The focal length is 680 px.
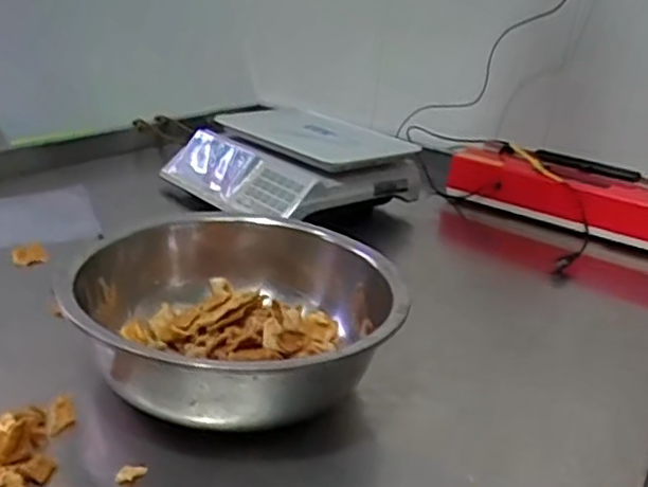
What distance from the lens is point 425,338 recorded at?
79.4 centimetres

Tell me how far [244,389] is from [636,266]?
0.743 meters

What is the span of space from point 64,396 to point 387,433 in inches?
12.10

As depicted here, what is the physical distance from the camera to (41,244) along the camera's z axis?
2.987 ft

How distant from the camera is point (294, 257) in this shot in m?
0.850

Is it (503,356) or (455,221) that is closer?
(503,356)

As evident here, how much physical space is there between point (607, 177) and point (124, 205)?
2.583 feet

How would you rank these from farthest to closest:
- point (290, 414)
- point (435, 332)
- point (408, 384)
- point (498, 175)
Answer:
1. point (498, 175)
2. point (435, 332)
3. point (408, 384)
4. point (290, 414)

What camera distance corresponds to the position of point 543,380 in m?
0.743

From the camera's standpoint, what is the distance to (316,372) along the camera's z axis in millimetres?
554

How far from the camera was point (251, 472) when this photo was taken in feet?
1.930

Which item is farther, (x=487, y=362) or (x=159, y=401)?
(x=487, y=362)

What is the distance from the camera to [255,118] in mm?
1155

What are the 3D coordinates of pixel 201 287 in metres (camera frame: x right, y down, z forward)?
(-0.146, 0.052, 0.808)

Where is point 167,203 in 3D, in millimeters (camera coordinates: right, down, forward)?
(-266, -68, 1154)

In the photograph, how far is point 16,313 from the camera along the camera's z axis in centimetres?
75.0

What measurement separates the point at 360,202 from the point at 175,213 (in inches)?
12.36

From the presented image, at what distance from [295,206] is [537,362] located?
396mm

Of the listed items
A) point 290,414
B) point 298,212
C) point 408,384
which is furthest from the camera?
point 298,212

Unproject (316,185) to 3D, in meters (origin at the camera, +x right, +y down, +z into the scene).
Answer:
(-0.011, -0.083, 0.979)

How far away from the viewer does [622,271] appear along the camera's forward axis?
1055mm

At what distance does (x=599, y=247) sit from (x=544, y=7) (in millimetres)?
375

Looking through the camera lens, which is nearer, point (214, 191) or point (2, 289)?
point (2, 289)
